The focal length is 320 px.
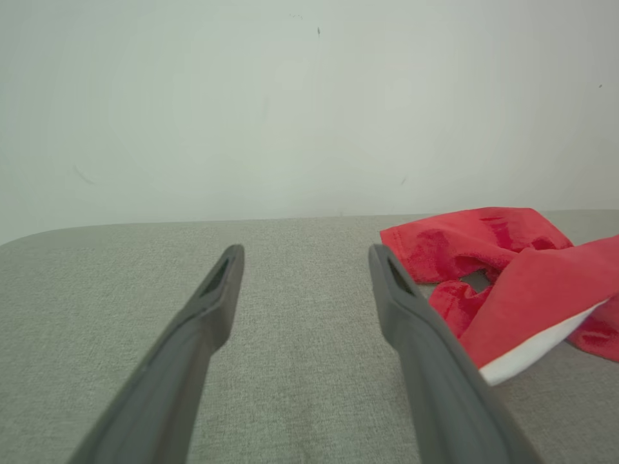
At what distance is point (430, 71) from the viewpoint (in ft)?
1.672

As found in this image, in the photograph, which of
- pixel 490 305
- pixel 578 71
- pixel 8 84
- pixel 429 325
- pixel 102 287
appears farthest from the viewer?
pixel 578 71

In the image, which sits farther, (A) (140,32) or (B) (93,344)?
(A) (140,32)

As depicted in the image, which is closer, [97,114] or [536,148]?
[97,114]

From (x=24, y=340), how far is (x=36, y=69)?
42.3 cm

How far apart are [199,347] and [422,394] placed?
5.1 centimetres

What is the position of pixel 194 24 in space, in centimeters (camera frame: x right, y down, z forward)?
(-16.6, -30.0, 43.2)

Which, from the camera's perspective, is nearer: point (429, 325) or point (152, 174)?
point (429, 325)

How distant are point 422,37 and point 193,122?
0.386m

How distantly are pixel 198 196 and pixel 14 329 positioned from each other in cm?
34.5

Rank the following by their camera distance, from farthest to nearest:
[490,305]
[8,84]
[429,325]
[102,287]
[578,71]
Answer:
[578,71], [8,84], [102,287], [490,305], [429,325]

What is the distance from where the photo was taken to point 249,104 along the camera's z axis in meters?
0.490

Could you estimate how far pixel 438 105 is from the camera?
1.760 feet

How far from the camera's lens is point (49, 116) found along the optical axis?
1.483 feet

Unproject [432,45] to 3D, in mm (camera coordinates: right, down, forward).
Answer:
(197, -299, 493)

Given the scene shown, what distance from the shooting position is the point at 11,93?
430 mm

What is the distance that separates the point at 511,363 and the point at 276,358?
0.443 feet

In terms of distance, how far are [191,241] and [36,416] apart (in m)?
0.204

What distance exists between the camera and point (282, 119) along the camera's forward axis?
50.7 centimetres

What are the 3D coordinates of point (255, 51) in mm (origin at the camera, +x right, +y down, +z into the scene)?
(-83, -272, 459)

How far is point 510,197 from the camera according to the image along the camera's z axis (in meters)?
0.641

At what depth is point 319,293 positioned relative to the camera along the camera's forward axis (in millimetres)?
268

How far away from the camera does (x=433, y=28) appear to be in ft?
1.580
